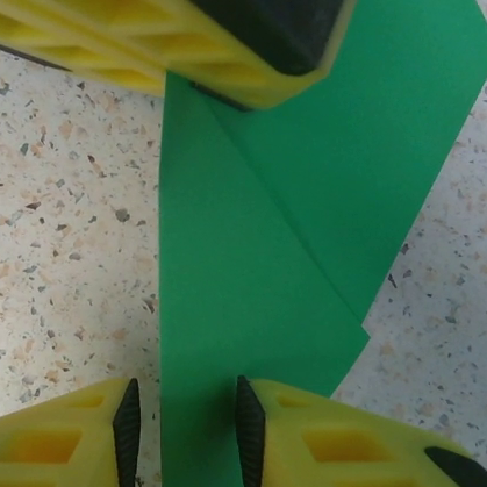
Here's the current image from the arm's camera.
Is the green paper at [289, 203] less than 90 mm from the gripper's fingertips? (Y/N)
Y.
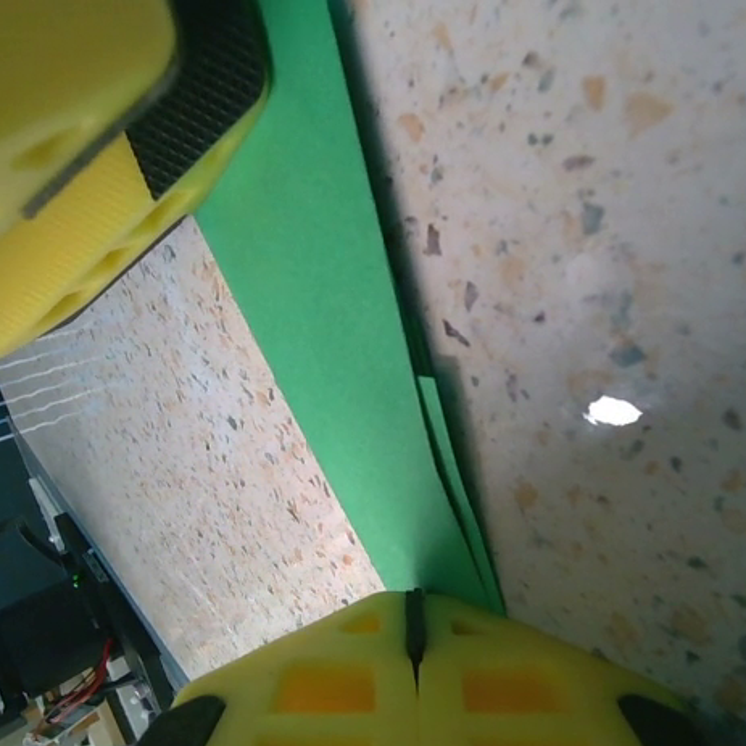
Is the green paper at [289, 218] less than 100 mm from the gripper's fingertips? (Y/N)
Y.
